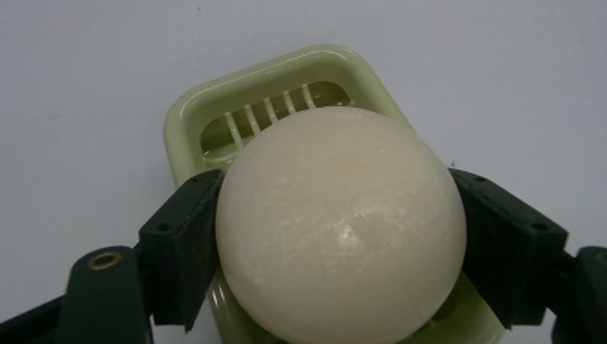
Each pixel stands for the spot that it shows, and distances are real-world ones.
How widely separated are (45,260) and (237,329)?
9.7 centimetres

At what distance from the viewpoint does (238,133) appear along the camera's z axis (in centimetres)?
13.5

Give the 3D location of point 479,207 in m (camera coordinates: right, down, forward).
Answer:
(0.044, 0.009, 0.080)

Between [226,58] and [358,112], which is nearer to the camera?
[358,112]

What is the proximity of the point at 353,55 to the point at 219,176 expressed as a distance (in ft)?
0.25

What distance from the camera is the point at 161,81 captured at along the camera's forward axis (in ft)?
0.55

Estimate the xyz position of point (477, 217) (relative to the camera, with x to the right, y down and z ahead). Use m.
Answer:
(0.044, 0.012, 0.081)

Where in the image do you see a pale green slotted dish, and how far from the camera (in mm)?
(282, 98), 138 mm

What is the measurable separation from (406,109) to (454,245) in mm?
96

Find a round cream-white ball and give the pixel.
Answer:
(340,228)

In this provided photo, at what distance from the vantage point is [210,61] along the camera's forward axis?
0.565 ft

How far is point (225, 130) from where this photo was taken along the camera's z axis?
0.14m

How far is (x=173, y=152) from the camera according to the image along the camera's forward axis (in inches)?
4.53

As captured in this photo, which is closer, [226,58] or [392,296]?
[392,296]

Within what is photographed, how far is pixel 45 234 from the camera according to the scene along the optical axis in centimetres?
13.6

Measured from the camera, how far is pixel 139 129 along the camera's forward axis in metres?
0.16

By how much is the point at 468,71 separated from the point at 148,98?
16.6cm

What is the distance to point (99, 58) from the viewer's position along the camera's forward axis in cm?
17.5

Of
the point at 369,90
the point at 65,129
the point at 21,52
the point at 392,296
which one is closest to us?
the point at 392,296
